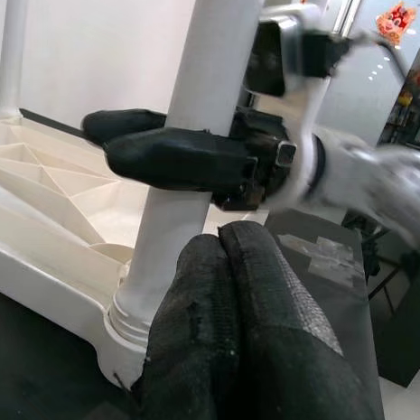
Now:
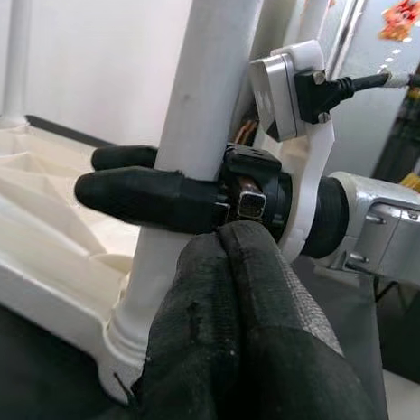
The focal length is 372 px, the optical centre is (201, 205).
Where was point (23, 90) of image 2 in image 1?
[16, 83]
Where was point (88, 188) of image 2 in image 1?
moved
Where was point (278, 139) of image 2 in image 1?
moved
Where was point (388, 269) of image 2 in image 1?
moved
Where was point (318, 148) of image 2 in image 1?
moved
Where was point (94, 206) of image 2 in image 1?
moved
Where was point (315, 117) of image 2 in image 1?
moved
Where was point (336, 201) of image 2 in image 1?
moved
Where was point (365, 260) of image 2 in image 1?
moved
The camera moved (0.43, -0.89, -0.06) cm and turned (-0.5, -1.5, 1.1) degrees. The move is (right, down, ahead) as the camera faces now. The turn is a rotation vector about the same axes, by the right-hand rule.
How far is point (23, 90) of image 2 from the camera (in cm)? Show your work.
Same point in image 1: (16, 83)
Lens distortion: small
Corrected for the turn = (16, 83) rotated by (0.5, 1.5, -1.1) degrees = (25, 84)
Parallax in y = 84 - 90 = -6 px, too small to triangulate
Depth by eye: about 58.0 cm
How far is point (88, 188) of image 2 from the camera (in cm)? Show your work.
Same point in image 1: it moved, so can't triangulate
Depth by eye: about 15.9 cm
